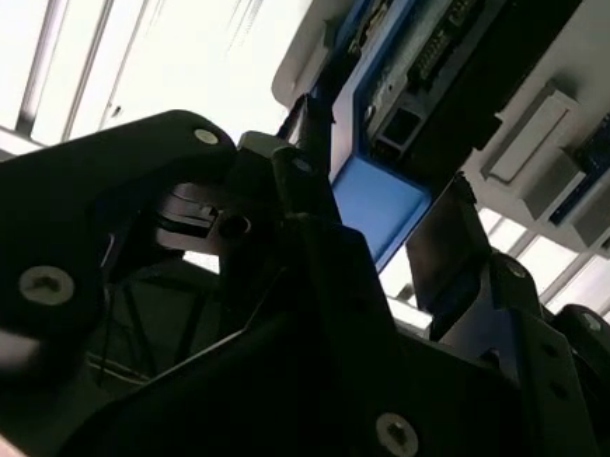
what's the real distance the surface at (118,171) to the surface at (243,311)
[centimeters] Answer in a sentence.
A string stretched from the surface at (118,171) to the surface at (243,311) would measure 3.2 cm.
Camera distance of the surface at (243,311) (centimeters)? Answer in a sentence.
Looking through the camera, the surface at (243,311) is about 10.0 cm away.
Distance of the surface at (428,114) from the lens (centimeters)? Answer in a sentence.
From the viewpoint of this photo, the surface at (428,114) is 11.9 cm away.
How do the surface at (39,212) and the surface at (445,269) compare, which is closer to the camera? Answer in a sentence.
Of the surface at (39,212) and the surface at (445,269), the one in front from the camera's view is the surface at (39,212).
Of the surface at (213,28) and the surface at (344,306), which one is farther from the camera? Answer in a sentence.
Given the surface at (344,306) and the surface at (213,28), the farther one from the lens is the surface at (213,28).
